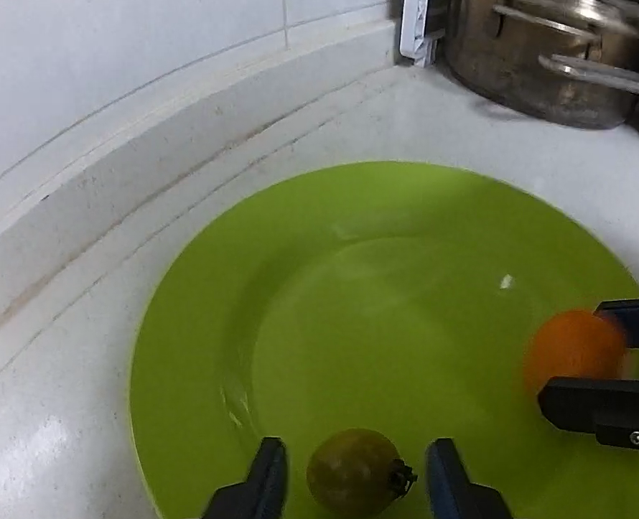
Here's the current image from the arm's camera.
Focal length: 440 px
the spot at (24, 199) camera distance (inches): 7.6
how much farther the spot at (245, 234) is than the spot at (426, 352) (inches): 1.3
the spot at (186, 281) distance from lens (inches): 7.0
the spot at (366, 359) depth estimate (inches): 6.5
the spot at (479, 386) depth (from camera) (inches): 6.1
depth of the spot at (540, 448) (inches): 5.3
range the spot at (479, 386) to the spot at (540, 448) (inches): 1.3
